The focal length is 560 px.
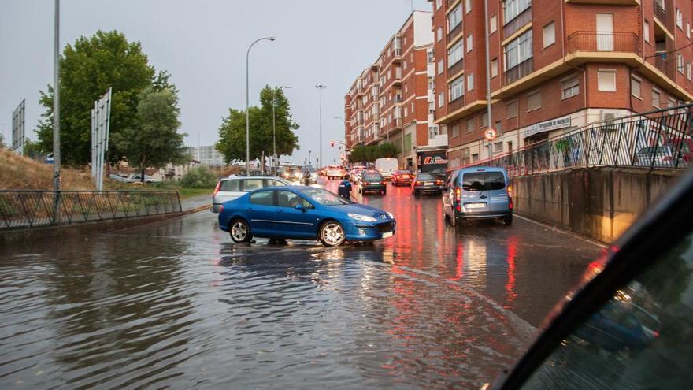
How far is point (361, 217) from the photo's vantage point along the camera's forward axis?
42.5 ft

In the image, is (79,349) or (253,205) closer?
(79,349)

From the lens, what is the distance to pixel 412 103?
7312 cm

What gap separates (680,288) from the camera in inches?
41.4

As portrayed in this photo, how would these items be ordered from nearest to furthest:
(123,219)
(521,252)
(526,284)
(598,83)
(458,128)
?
1. (526,284)
2. (521,252)
3. (123,219)
4. (598,83)
5. (458,128)

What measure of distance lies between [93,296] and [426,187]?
2779 centimetres

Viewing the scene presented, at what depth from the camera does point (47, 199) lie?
55.4 feet

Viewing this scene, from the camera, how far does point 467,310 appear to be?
254 inches

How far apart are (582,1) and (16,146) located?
95.1ft

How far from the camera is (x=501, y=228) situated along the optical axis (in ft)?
53.4

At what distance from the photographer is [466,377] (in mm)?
4277

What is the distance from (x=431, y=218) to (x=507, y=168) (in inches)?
256

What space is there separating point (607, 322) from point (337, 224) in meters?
11.8

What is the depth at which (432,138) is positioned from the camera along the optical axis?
69.6 m

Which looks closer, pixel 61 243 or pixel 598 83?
pixel 61 243

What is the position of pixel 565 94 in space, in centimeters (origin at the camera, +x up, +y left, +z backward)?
(566, -1241, -3166)

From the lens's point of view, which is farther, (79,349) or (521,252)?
(521,252)

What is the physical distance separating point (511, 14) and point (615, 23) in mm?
7928

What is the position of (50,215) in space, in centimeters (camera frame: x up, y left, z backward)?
(-62, 893, -1689)

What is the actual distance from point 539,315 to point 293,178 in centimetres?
4990

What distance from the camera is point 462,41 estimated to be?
45.8m

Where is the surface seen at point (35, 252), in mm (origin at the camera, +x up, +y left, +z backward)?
(-1367, 7405, -13297)

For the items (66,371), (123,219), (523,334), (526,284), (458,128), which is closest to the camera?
(66,371)
